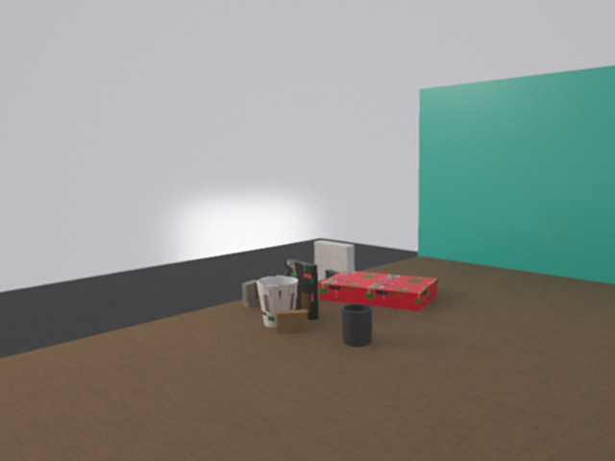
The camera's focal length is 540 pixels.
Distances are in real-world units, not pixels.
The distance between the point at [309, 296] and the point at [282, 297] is 2.8 inches.
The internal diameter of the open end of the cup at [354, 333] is 1.7 inches.
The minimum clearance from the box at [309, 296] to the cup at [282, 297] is 0.8 inches.
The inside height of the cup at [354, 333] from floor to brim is 2.1 inches.
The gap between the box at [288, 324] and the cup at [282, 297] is 0.4 inches.
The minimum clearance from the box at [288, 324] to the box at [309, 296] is 2.1 inches.
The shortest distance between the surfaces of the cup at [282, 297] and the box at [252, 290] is 3.5 inches.
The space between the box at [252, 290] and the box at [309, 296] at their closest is 3.2 inches.
